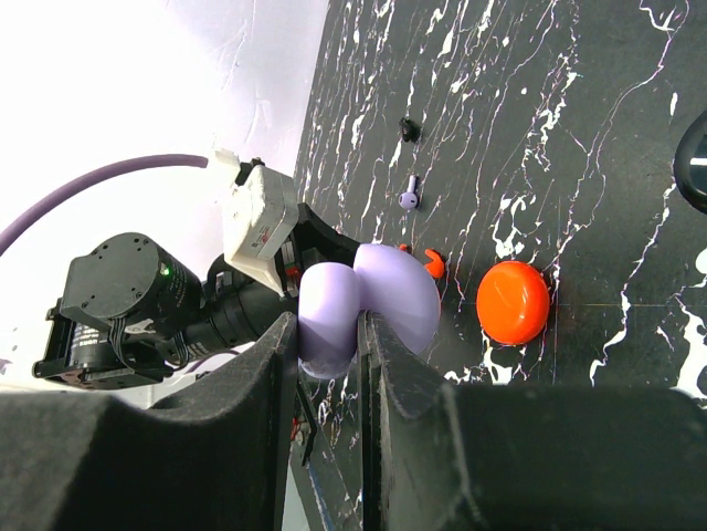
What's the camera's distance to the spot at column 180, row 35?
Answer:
I'd say 675 mm.
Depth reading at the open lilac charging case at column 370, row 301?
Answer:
150 mm from the camera.
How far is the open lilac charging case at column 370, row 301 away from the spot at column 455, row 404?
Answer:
Approximately 111 mm.
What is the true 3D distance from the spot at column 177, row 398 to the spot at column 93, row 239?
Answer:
About 805 mm.
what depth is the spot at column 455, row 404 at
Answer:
39 mm.
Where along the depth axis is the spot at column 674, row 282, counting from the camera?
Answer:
The depth is 188 mm.
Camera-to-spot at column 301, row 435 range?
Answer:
Somewhere near 596 mm.
